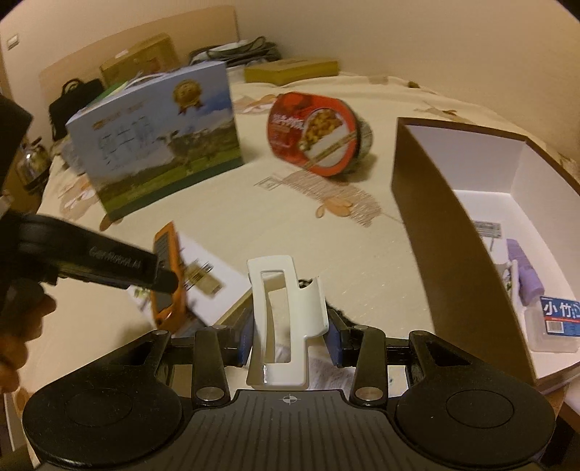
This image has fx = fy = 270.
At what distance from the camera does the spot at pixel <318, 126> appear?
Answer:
about 16.0 inches
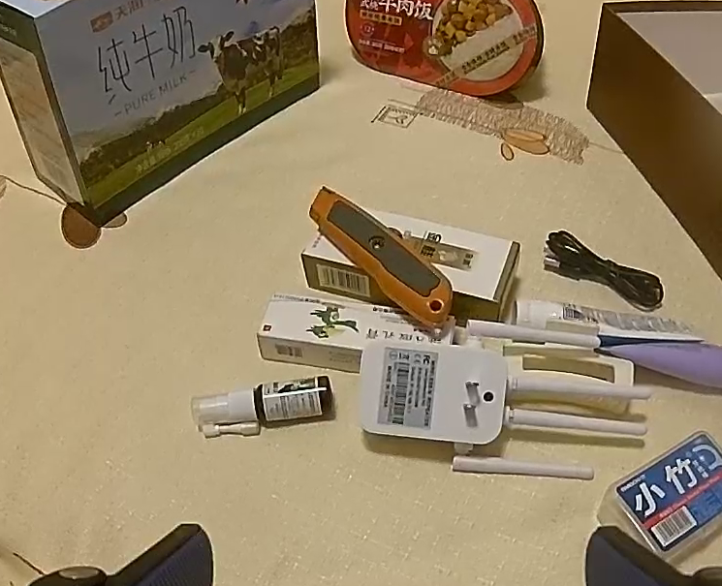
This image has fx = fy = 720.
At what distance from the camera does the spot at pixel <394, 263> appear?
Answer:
about 18.7 inches
